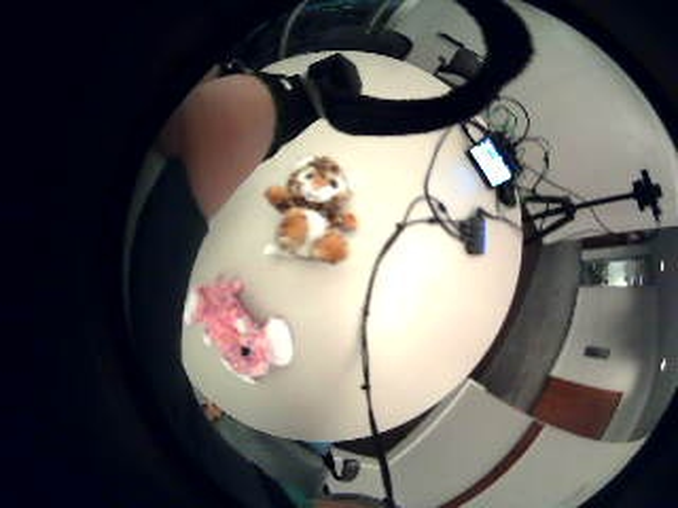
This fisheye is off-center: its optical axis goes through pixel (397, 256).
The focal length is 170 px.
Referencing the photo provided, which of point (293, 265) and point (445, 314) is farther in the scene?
point (445, 314)

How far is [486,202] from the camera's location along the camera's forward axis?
0.420m

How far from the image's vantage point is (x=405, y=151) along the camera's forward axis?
33.8 centimetres

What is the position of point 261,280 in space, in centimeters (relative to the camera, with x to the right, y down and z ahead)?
(-21.4, 3.8, 21.7)

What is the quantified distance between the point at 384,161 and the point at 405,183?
0.062 meters

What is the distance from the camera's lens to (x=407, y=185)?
330 mm

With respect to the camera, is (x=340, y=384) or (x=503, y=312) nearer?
(x=340, y=384)

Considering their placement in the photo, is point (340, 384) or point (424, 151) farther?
point (424, 151)

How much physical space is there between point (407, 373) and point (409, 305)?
0.465 ft

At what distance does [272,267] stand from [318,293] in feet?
0.286

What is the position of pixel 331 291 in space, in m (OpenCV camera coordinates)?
(-0.105, 0.056, 0.261)

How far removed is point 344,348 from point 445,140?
0.535m

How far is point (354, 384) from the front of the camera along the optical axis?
10.00 inches

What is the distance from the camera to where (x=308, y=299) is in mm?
247

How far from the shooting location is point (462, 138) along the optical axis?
0.420 metres

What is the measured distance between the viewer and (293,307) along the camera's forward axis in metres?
0.236

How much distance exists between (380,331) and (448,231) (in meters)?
0.236

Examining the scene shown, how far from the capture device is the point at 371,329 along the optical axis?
0.910 feet

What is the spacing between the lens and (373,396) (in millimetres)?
261

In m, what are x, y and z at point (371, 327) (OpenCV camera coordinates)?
(-0.043, 0.121, 0.278)

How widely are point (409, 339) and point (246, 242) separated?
334 millimetres
